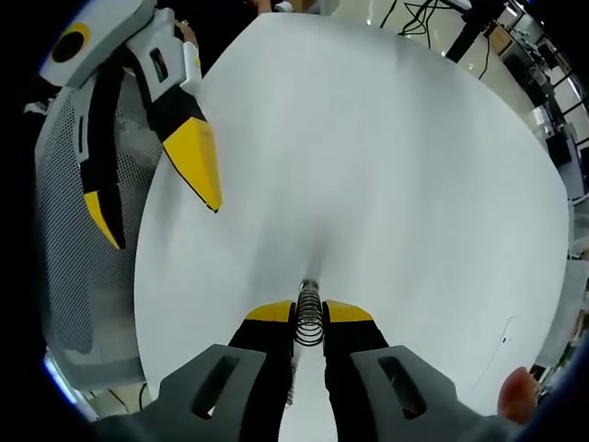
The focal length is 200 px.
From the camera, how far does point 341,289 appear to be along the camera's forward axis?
158 millimetres

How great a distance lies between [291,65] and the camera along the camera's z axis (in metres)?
0.187

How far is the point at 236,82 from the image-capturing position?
0.185m

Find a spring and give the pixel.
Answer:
(311, 331)

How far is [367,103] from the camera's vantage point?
0.179m

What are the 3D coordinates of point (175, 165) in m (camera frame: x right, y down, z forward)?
(-0.058, -0.024, 0.074)

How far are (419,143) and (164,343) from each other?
371mm

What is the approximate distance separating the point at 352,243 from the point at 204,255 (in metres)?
0.134

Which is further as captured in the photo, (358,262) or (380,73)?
(380,73)

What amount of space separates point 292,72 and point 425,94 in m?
0.176

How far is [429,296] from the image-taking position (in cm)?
15.5

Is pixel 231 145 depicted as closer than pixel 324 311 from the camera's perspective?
No

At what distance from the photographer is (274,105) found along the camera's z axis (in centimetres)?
17.9

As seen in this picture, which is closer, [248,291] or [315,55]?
[248,291]

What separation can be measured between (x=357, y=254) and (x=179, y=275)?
171mm

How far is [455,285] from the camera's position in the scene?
0.510 feet

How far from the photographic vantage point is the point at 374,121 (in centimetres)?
17.6

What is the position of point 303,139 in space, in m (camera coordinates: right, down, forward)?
(0.001, -0.074, 0.174)
